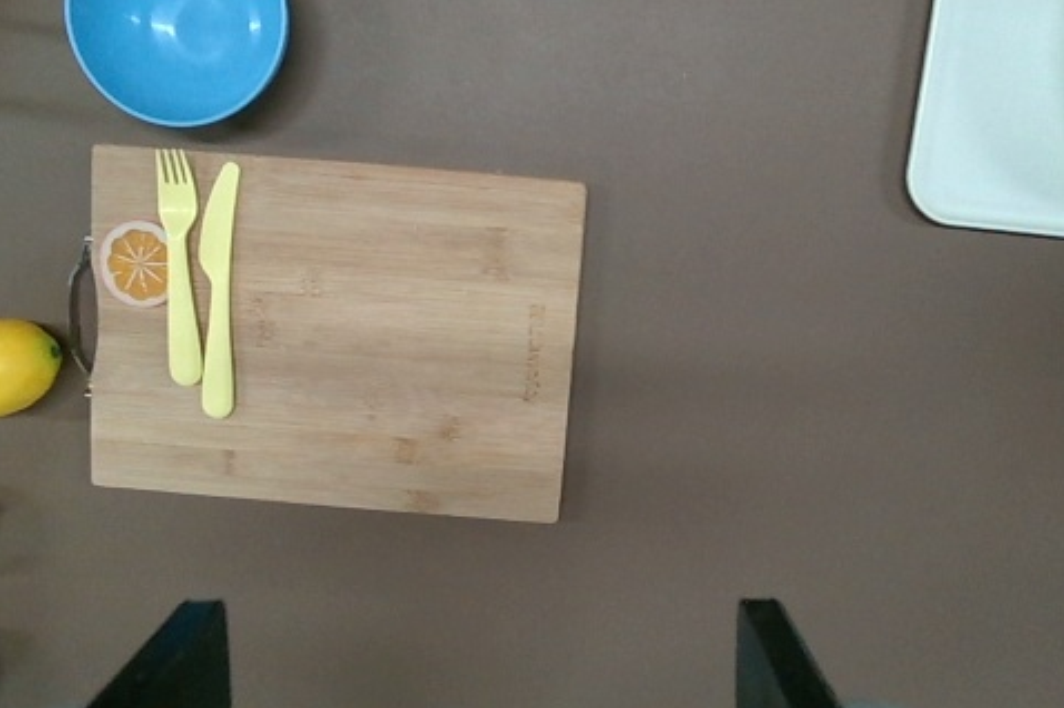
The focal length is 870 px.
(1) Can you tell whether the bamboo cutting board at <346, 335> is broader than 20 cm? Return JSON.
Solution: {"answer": true}
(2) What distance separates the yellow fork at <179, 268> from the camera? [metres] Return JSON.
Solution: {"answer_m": 0.572}
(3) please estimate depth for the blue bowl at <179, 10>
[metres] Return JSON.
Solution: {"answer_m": 0.554}
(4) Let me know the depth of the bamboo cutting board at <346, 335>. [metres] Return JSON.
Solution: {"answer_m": 0.584}
